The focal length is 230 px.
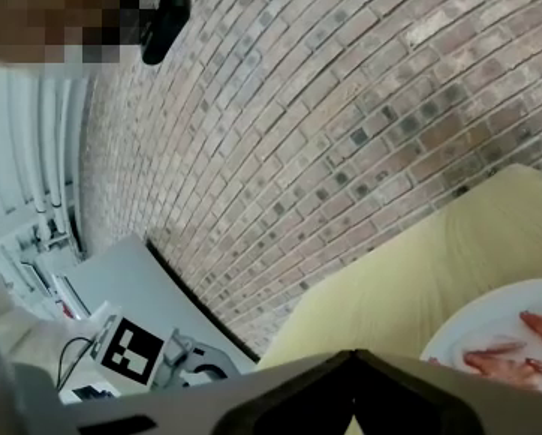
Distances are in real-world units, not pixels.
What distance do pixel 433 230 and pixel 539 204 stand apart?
18.8cm

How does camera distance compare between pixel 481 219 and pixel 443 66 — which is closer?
pixel 481 219

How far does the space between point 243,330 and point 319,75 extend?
1.38 metres

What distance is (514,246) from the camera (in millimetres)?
135

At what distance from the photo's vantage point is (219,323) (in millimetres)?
1487

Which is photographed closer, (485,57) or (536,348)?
(536,348)

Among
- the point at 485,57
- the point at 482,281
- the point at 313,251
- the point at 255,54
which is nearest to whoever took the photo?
the point at 482,281

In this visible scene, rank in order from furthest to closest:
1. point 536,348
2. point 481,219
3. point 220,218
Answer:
point 220,218, point 481,219, point 536,348

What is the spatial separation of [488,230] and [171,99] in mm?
1136

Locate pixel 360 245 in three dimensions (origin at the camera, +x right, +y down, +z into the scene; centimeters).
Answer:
(29.0, 9.1, 69.9)

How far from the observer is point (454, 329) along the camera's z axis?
124mm

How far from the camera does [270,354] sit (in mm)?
426

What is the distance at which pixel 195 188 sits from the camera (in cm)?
104.2

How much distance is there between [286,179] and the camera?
30.07 inches

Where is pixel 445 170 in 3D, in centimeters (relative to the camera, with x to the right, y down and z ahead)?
(44.5, -13.9, 46.6)

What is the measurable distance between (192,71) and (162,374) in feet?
3.10

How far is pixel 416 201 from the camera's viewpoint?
21.34 inches

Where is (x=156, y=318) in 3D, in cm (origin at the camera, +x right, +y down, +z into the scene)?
(-67.5, 54.1, 123.4)

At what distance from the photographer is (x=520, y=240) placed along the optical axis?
0.433ft

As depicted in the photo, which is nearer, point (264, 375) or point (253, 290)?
point (264, 375)

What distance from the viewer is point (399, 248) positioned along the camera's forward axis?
0.37 m

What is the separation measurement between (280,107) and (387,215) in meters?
0.47

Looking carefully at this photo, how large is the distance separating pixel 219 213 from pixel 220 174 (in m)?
0.18
